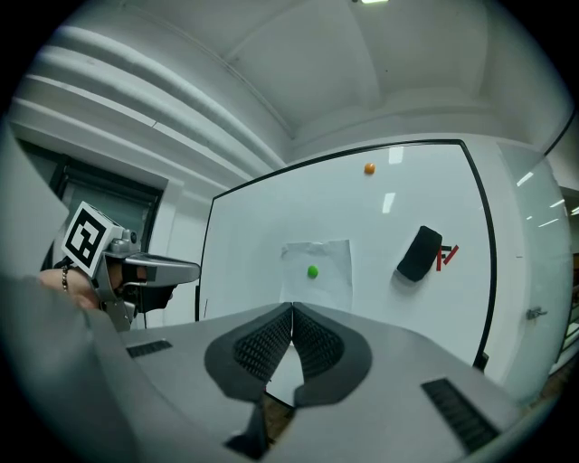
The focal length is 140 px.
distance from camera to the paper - 35.9 cm
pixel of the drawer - can't see any drawer
